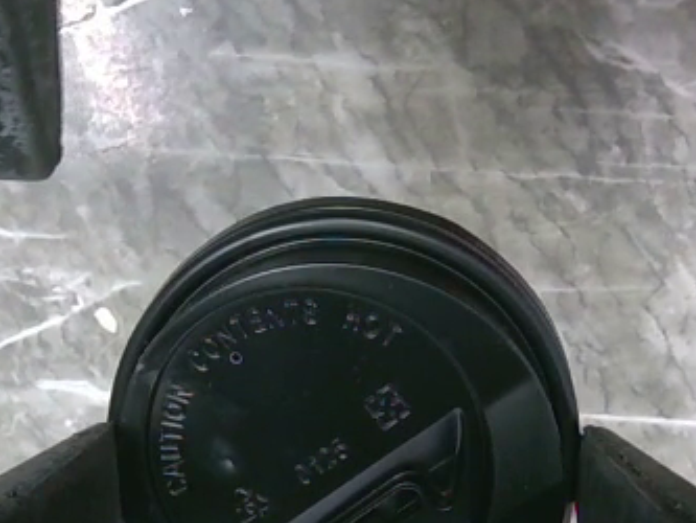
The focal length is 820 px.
[request] If you measured from the camera, how much farther would point <676, 400> be than point <107, 448>? Use meters. Tell me briefly.
[reply] Roughly 0.120 m.
[request] If you measured from the camera, how much farther would point <483, 285> be than point <32, 47>? Use meters. Tell me briefly.
[reply] Roughly 0.050 m.
[request] If you measured from the camera, how much farther would point <82, 348> be than point <36, 86>? Use meters. Tell me briefly.
[reply] Roughly 0.174 m.
[request] What distance is point <337, 13> from the camera at? Use meters. Tell me briefly.
[reply] About 0.246 m.
